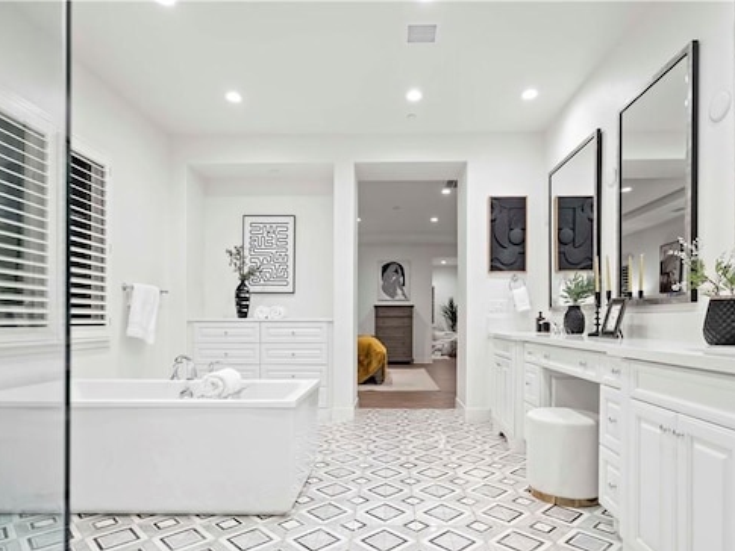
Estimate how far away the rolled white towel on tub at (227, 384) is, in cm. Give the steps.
Edges: (223, 368), (234, 395)
Real size ≈ 17.7 cm
Size in the image = √((234 - 223)² + (395 - 368)²) = 29 px
Focal length ≈ 450 px
Depth = focal length × real size / size in the image = 450 × 17.7 / 29 = 274.7 cm
